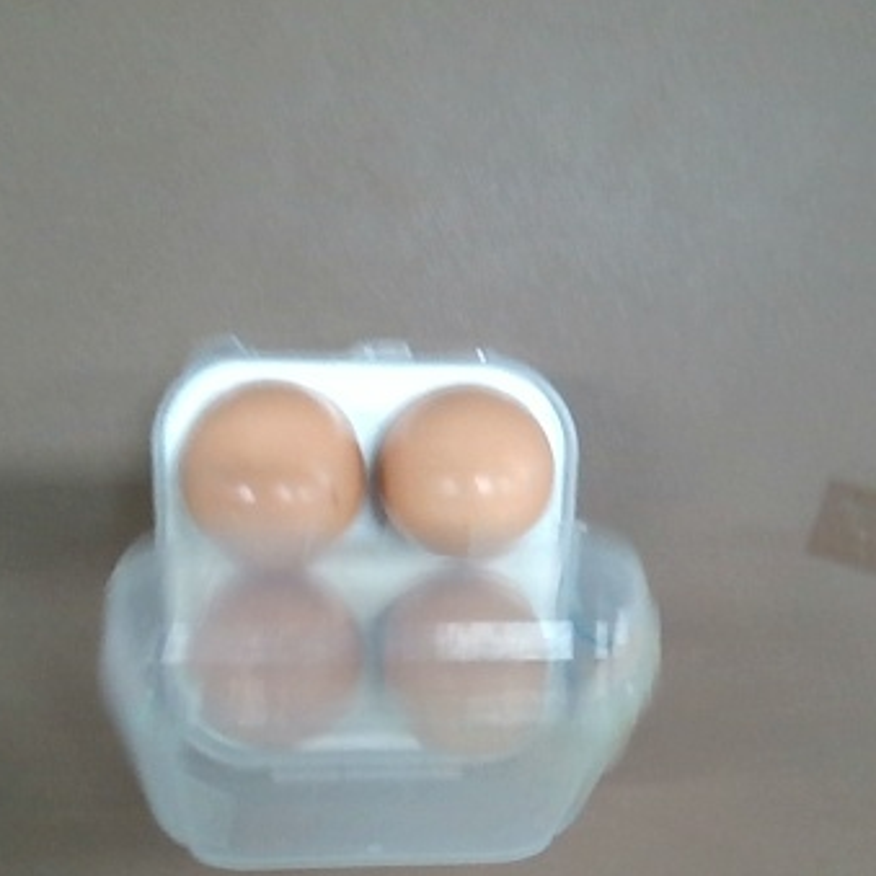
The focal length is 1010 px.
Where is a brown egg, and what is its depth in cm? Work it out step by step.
Position in the image: (267, 458)
Opposite edges: (209, 408), (337, 536)
Apparent span = √((337 − 209)² + (536 − 408)²) = 181 px
Real span ≈ 4.2 cm
Distance = focal length × real span / apparent span = 1010 × 4.2 / 181 = 23.4 cm
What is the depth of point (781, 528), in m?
0.293
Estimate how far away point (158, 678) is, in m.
0.247
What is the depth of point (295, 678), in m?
0.233
